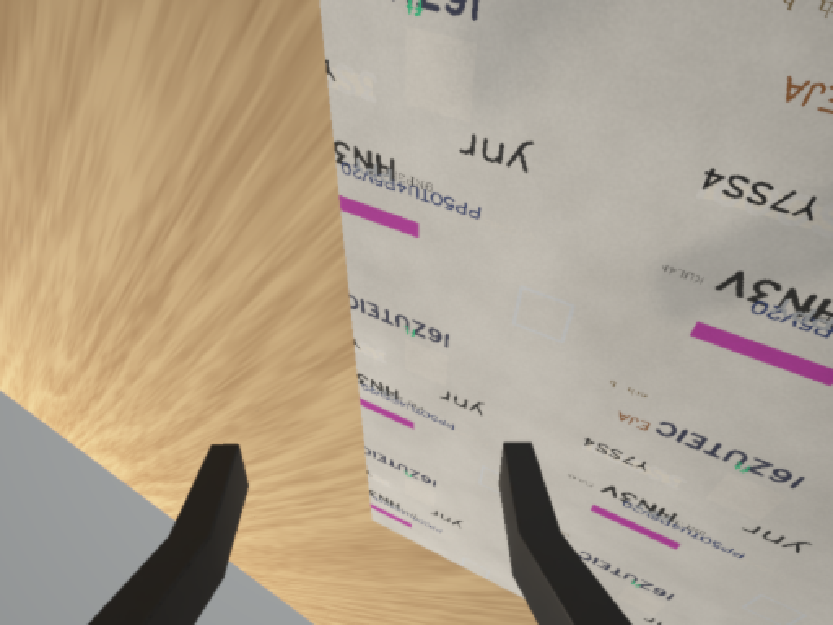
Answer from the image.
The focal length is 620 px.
What about the sheet of paper near (599, 285), within 3 centimetres of the jaw tips? Answer yes or no. no
What about the point at (412, 72), within 17 centimetres of the jaw tips? Answer yes or no. yes
What about the point at (684, 132), within 5 centimetres of the jaw tips? Answer yes or no. no
What about the point at (233, 122), within 6.9 centimetres of the jaw tips? Answer yes or no. no
